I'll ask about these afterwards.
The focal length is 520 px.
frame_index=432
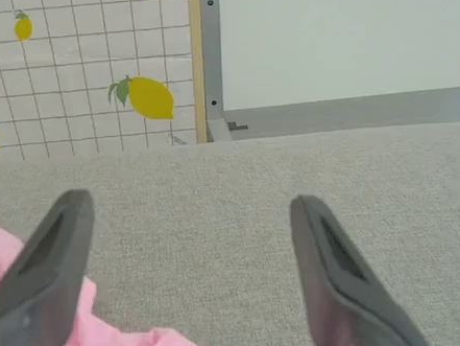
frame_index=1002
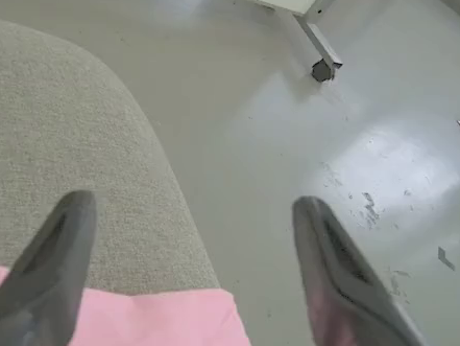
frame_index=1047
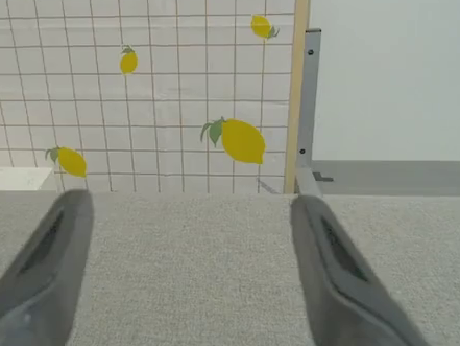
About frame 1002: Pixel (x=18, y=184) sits 258 millimetres from the camera.
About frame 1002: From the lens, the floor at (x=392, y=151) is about 1393 millimetres away.
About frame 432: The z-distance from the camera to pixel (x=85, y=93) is 922 millimetres.
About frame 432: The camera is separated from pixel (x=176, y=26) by 883 millimetres.
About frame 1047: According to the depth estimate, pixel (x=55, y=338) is 85 millimetres from the camera.
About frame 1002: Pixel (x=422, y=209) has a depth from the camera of 1291 millimetres.
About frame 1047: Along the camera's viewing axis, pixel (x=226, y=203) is 456 millimetres out.
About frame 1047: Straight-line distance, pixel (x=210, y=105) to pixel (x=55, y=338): 860 millimetres.
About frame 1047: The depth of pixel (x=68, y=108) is 938 millimetres.
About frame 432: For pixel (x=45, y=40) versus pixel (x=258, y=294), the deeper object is pixel (x=45, y=40).
